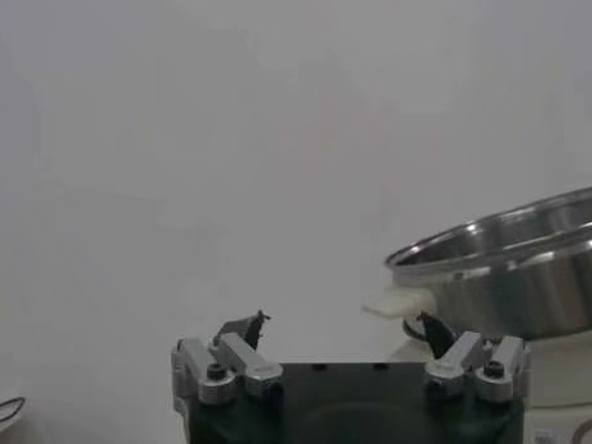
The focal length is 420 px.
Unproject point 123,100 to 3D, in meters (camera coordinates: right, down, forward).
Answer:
(-0.267, -0.189, 0.667)

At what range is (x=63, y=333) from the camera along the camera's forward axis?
2.222 ft

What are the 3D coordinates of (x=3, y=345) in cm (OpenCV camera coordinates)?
(-45.5, 19.2, 67.5)

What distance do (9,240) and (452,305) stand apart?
2.162ft

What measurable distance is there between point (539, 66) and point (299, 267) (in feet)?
1.743

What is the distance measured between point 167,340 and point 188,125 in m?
0.343

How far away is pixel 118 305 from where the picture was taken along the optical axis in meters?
0.679

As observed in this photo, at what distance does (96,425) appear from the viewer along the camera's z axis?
27.00 inches

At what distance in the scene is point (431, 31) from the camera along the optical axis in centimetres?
68.2

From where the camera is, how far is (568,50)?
69.1 cm

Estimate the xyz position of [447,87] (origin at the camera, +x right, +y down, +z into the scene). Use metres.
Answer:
(0.253, -0.224, 0.686)

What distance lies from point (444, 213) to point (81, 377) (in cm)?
64.5

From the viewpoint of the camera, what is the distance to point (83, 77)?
0.663 m

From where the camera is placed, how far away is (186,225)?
26.71 inches

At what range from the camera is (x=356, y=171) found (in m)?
0.685

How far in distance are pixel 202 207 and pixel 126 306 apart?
19.7cm

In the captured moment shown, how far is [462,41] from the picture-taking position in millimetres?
684

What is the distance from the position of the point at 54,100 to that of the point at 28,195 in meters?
0.152
